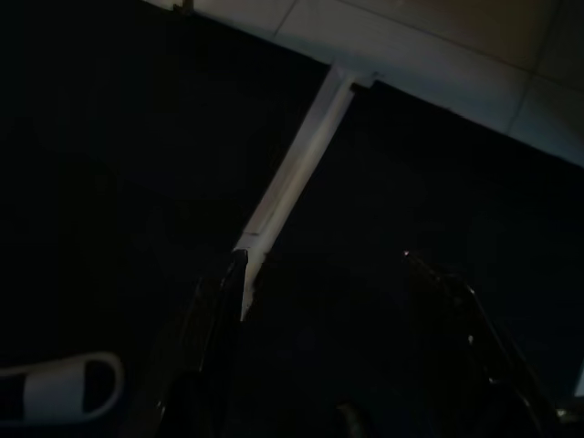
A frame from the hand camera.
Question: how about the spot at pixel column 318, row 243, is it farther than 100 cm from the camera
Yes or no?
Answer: no

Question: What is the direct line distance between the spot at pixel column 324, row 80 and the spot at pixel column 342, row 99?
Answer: Estimated: 5.7 cm.

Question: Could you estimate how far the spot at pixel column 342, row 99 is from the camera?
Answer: It's about 73.7 cm away.

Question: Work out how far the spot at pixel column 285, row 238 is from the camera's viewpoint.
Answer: 64.6 cm, roughly.

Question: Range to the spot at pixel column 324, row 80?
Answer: 75.3 cm or so.

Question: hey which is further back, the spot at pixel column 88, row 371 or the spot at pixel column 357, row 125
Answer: the spot at pixel column 357, row 125

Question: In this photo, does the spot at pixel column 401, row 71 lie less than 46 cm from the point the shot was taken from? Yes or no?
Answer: no

